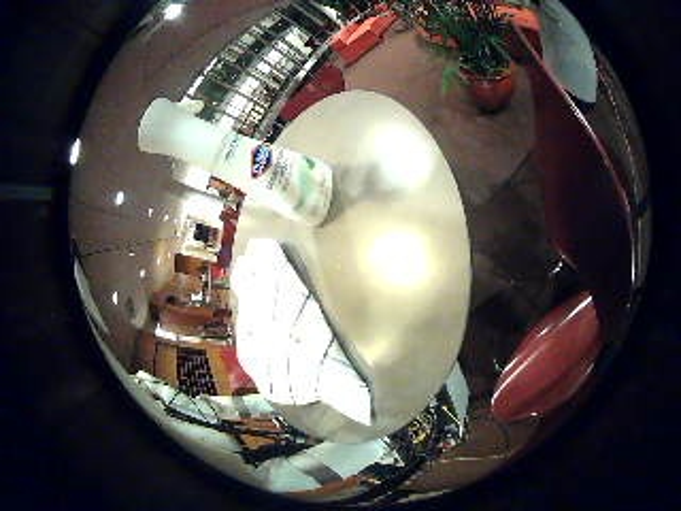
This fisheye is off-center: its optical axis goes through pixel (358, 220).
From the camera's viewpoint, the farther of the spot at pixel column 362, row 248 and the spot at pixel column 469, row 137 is the spot at pixel column 469, row 137.
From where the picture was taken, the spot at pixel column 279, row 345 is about 16.8cm away.
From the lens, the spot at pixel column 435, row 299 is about 11.1cm away.
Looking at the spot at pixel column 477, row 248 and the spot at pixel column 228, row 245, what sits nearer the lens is the spot at pixel column 477, row 248.
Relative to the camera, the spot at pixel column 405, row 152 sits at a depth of 16.9cm.
